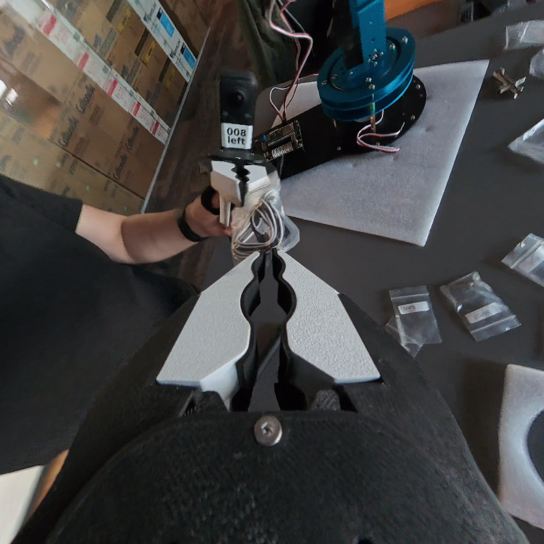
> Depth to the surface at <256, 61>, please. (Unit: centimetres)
119.2
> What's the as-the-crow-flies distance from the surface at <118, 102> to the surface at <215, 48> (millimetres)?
1574
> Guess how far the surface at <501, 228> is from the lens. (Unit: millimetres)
253
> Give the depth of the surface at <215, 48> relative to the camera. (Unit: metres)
2.873
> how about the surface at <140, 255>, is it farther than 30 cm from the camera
yes
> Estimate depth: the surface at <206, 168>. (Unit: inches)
9.0
